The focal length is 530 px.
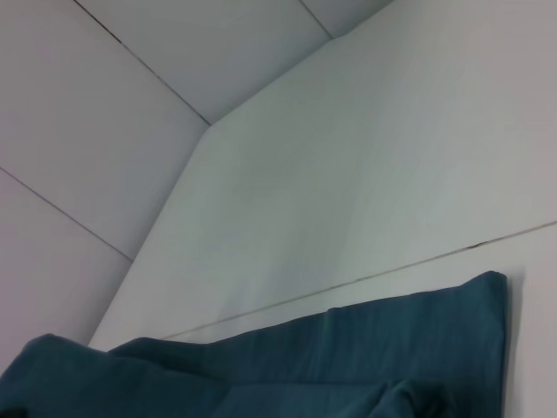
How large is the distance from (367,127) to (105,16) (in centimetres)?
68.7

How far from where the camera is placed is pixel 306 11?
952mm

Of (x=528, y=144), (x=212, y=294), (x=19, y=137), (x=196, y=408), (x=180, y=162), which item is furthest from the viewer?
(x=180, y=162)

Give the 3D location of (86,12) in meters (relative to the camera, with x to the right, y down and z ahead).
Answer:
(-0.388, -0.397, 1.098)

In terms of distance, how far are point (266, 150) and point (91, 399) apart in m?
0.498

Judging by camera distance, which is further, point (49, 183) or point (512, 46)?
point (49, 183)

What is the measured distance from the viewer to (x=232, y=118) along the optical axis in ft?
3.799

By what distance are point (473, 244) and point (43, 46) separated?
3.001ft

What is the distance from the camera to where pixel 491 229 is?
1.331 feet

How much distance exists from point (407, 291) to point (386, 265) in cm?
4.3

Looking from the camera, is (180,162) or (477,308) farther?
(180,162)

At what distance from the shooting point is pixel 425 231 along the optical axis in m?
0.458

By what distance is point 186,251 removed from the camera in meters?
0.847

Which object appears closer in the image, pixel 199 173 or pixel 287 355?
pixel 287 355

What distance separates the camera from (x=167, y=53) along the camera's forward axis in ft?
3.673

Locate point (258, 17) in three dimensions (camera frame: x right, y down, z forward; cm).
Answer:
(-3.6, -35.2, 99.0)

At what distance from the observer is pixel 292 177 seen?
73.3cm

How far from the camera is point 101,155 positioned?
105.6cm

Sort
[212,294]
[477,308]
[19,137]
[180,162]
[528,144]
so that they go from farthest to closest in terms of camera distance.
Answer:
[180,162] > [19,137] > [212,294] > [528,144] > [477,308]

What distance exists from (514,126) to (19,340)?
0.799 meters

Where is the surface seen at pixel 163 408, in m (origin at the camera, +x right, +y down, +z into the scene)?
(-0.108, 0.187, 0.504)

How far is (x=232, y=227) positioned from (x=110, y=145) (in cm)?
43.1

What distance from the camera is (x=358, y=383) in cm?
40.2
